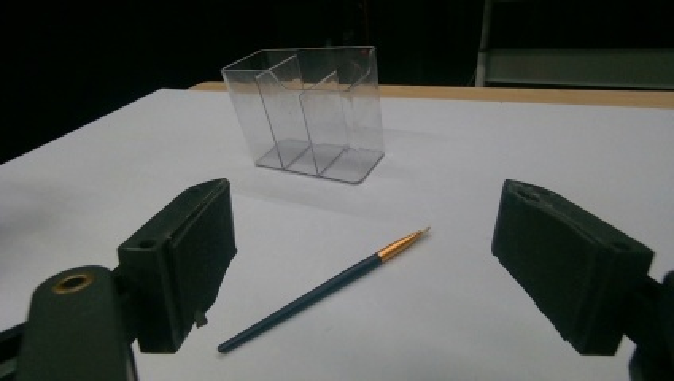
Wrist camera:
(1) Range to the brush near (325, 286)? Tell me briefly.
Solution: Approximately 21.4 centimeters.
(2) If you measured from the camera, would the spot at pixel (383, 146) or the spot at pixel (134, 69) be closer? Tell me briefly.
Solution: Going with the spot at pixel (383, 146).
(3) Of the two, the spot at pixel (379, 142) and the spot at pixel (110, 169), which is closest to the camera? Tell me briefly.
Solution: The spot at pixel (379, 142).
(4) I wonder if the spot at pixel (127, 151) is further away from the camera than the spot at pixel (474, 221). Write 1 for yes and 0 for no.
Solution: 1
